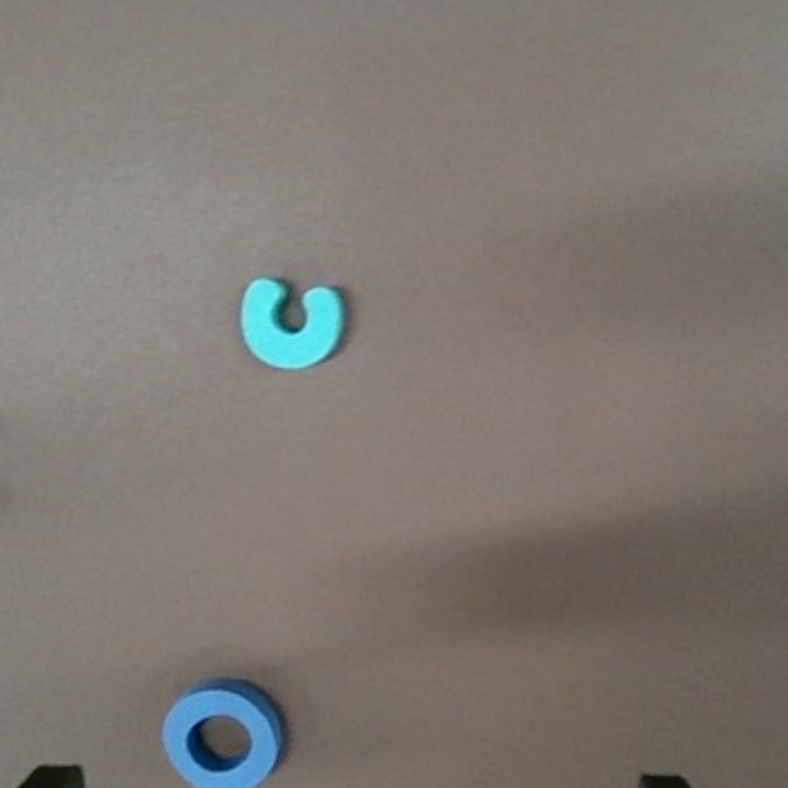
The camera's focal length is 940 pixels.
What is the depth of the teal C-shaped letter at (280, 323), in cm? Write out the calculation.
Physical span ≈ 2.6 cm
Edges: (239, 317), (342, 334)
Span in the image = √((342 - 239)² + (334 - 317)²) = 104 px
Depth = focal length × physical span / span in the image = 940 × 2.6 / 104 = 23.5 cm
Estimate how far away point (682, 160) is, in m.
0.23
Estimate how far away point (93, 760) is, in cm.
27.5
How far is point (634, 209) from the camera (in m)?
0.23
